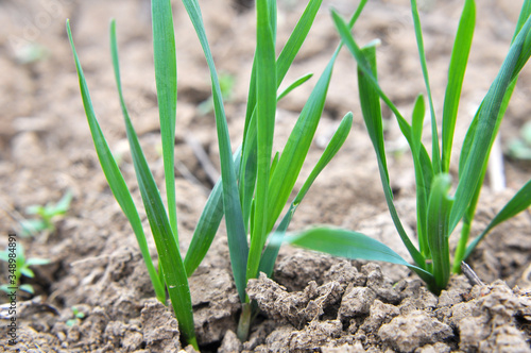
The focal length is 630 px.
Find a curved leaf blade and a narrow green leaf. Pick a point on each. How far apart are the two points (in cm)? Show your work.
Curved leaf blade: at (116, 175), depth ≈ 21.3 cm
Narrow green leaf: at (158, 223), depth ≈ 21.0 cm
Gap across the image ≈ 2.2 cm
Depth gap = 21.3 - 21.0 = 0.3 cm
Total distance = sqrt(gap across the image^2 + depth gap^2) = sqrt(2.2^2 + 0.3^2) = 2.2 cm
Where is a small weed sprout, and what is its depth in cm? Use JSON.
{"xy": [45, 216], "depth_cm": 32.8}
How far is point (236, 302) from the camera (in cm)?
23.7
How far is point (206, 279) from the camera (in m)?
0.25
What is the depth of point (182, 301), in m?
0.22
